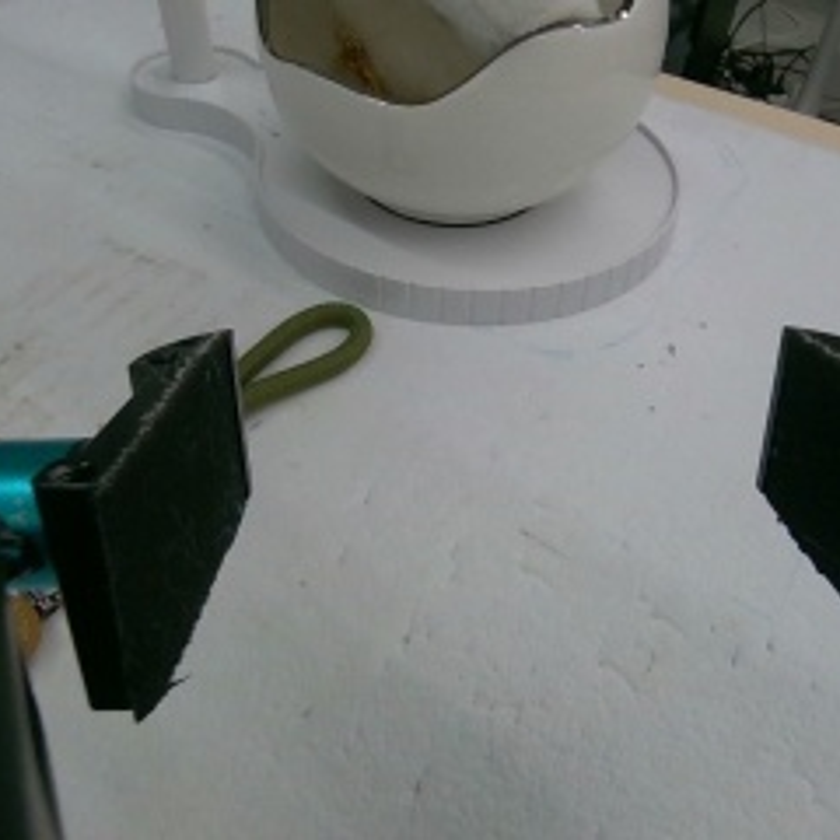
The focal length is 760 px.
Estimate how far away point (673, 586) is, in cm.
19.0
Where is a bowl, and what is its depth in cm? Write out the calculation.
Position in the image: (467, 152)
Opposite edges: (278, 112), (638, 112)
Size in the image = 638 - 278 = 360 px
True size ~ 11.5 cm
Distance = focal length * true size / size in the image = 760 * 11.5 / 360 = 24.3 cm
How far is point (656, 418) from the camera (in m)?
0.229
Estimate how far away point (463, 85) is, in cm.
20.8
